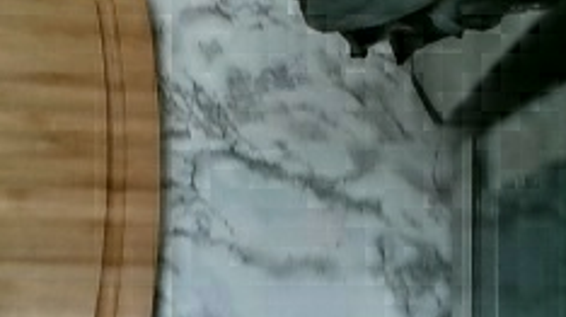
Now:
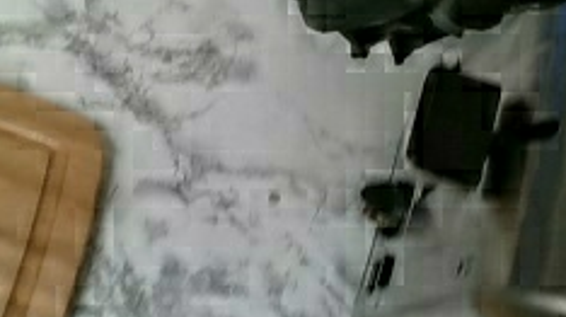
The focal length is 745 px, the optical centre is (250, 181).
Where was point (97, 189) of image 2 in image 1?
[149, 21]
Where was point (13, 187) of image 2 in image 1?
[74, 38]
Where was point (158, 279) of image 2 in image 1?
[228, 90]
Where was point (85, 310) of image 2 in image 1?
[174, 133]
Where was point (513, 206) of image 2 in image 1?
out of view
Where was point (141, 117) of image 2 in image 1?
out of view
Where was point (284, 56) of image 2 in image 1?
out of view
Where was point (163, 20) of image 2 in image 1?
out of view
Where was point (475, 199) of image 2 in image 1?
out of view
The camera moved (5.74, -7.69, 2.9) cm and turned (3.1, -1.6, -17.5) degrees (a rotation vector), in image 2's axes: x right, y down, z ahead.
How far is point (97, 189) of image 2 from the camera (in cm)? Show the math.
Match in image 1: (149, 21)
Lens distortion: small
With the camera's turn undone = (149, 21) rotated by (-3.1, 1.6, 17.5) degrees = (217, 43)
Shift in y = 43 - 189 = -146 px
Pixels from centre = 43 - 181 = -138 px
Depth = (focal length * move down - pixels from centre * move ahead) / shift = (745 * (-7.69) - (-138) * 2.9) / (-146) = (-5729.05 - (-400.2)) / (-146) = -5328.85 / (-146) = 36.5 cm
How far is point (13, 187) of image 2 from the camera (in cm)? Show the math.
Match in image 1: (74, 38)
Lens distortion: small
With the camera's turn undone = (74, 38) rotated by (-3.1, 1.6, 17.5) degrees = (141, 37)
Shift in y = 37 - 187 = -150 px
Pixels from centre = 37 - 181 = -144 px
Depth = (focal length * move down - pixels from centre * move ahead) / shift = (745 * (-7.69) - (-144) * 2.9) / (-150) = (-5729.05 - (-417.6)) / (-150) = -5311.45 / (-150) = 35.4 cm
